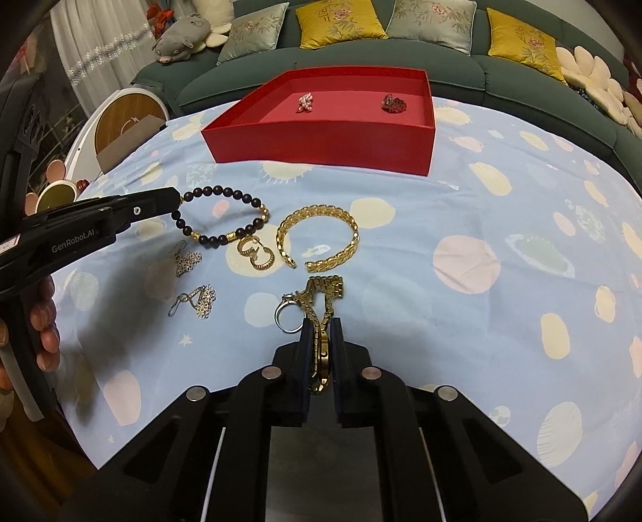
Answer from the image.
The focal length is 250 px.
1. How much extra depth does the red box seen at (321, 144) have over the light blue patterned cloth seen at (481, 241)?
~5.5 cm
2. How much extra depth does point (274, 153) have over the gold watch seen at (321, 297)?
~8.1 cm
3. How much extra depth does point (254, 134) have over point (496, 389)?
~11.7 cm
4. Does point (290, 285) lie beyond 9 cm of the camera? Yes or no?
yes
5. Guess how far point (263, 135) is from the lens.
~21.4 cm
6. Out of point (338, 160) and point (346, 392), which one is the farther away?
point (338, 160)
